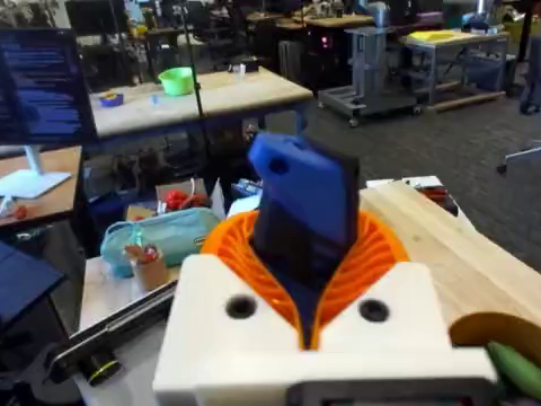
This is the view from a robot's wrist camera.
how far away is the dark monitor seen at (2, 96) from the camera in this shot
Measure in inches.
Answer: 53.7
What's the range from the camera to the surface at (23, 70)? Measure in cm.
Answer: 131.8
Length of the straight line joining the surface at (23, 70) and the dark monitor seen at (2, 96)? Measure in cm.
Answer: 12.2
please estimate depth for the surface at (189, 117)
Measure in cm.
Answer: 220.1
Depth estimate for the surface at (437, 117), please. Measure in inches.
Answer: 154.4
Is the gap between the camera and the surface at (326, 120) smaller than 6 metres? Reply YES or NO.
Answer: YES
